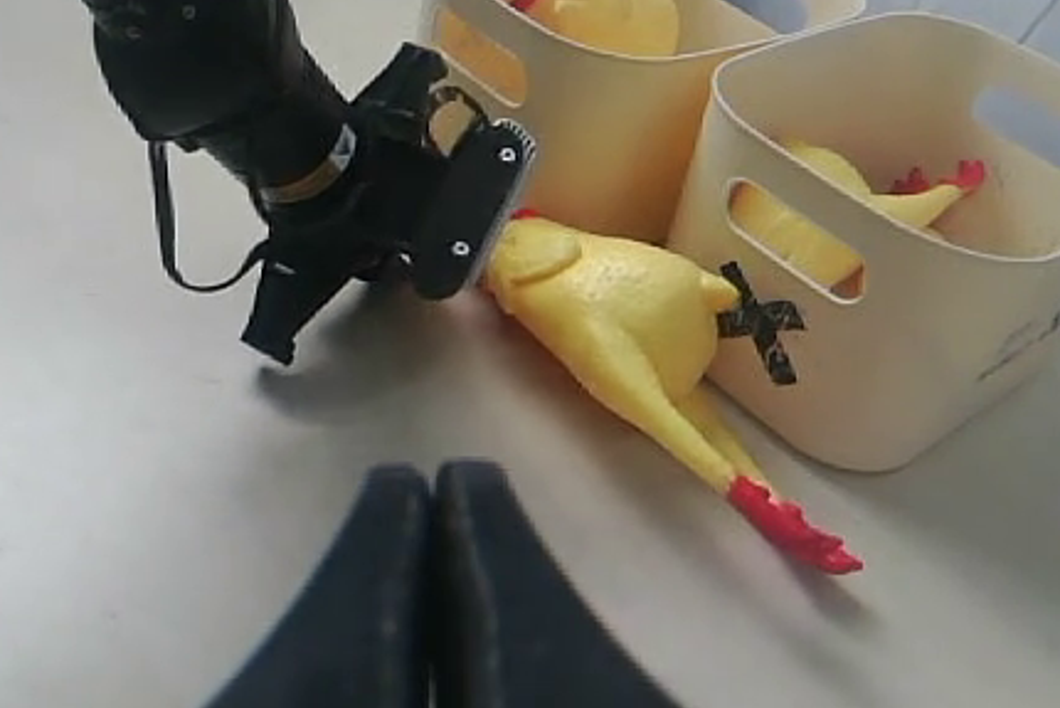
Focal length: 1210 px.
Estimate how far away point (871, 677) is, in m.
0.491
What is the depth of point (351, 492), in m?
0.521
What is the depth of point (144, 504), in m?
0.498
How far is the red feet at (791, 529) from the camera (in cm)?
49.7
